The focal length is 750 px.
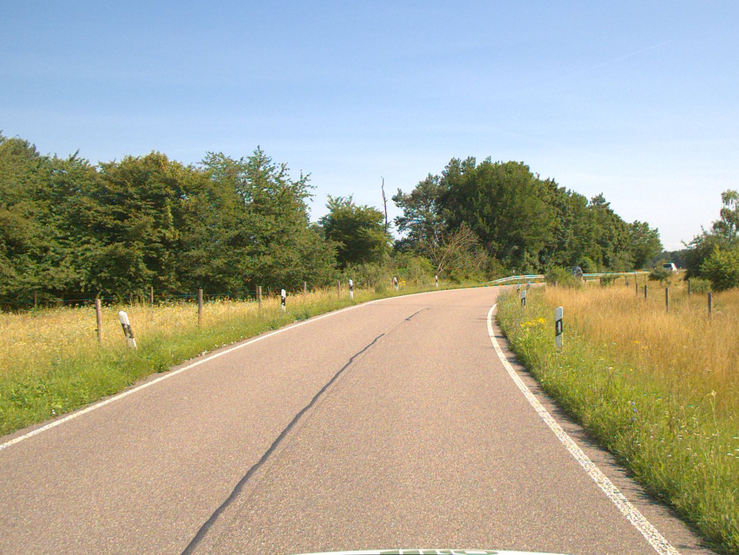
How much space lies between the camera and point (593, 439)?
7.03 meters

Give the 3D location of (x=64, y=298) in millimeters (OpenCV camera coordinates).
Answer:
(-19149, 1259, 47731)

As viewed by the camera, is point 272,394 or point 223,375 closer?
point 272,394

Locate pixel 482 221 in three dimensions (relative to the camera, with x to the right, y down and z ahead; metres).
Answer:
(12.12, -5.66, 79.38)

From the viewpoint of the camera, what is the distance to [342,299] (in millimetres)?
32513

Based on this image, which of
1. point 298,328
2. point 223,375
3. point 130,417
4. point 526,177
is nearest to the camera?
point 130,417

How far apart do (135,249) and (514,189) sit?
41853 mm

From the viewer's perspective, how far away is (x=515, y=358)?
13.6m

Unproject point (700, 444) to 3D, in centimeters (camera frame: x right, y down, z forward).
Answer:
(258, 124, 572)

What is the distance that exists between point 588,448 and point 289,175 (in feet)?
157

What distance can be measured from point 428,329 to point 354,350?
222 inches

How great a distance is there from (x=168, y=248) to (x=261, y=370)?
3917 cm

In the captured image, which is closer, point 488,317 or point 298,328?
point 298,328

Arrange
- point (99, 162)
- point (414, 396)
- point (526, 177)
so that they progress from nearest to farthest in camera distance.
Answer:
point (414, 396) < point (99, 162) < point (526, 177)

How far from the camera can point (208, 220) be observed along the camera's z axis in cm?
4962

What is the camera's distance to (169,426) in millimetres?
7796

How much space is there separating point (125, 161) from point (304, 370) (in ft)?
145

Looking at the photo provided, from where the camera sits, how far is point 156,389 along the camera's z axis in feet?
35.2

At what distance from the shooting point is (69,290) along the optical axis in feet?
155

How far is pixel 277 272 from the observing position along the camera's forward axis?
50888 millimetres

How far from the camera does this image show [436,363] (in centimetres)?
1273

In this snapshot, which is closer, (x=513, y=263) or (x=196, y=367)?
(x=196, y=367)

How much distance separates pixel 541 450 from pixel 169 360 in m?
8.09
